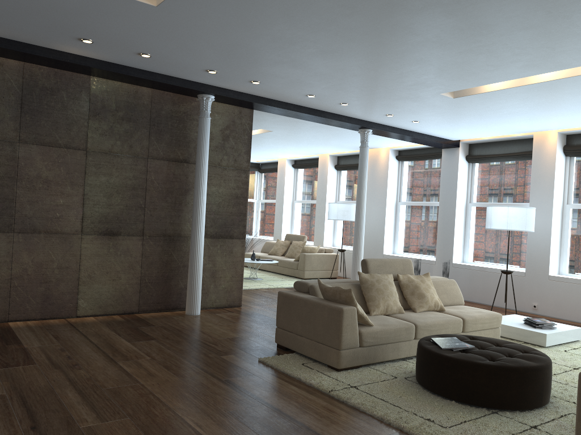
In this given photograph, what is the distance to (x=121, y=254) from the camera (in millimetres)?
6303

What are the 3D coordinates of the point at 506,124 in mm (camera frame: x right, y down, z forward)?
(3342, -1441, 7768)

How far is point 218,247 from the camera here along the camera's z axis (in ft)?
23.3

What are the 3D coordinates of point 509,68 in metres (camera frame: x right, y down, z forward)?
(2.21, -1.51, 5.09)

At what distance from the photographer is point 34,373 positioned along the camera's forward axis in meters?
3.97

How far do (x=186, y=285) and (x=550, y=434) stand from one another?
186 inches

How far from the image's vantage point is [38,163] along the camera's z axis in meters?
5.71

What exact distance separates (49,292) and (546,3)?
18.6 feet

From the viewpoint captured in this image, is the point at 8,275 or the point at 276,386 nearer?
the point at 276,386

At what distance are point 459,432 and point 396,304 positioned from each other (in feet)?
7.08

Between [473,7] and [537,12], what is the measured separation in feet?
1.59

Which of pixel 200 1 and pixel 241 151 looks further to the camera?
pixel 241 151

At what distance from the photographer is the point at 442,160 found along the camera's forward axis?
993 cm

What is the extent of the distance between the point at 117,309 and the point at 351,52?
415cm

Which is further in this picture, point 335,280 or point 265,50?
point 335,280

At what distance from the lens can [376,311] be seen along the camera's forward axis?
5198 mm

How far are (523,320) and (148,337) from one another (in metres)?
4.58

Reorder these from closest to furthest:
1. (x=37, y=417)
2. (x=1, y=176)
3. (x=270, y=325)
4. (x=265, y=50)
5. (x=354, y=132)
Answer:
(x=37, y=417) < (x=265, y=50) < (x=1, y=176) < (x=270, y=325) < (x=354, y=132)

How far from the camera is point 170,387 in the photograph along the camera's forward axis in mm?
3848

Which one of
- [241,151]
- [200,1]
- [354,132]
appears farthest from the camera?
[354,132]

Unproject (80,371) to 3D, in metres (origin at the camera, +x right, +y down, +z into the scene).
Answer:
(-1.71, 1.25, 4.09)

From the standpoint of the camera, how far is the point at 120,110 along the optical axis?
6.23 m

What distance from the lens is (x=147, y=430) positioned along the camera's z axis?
307 cm
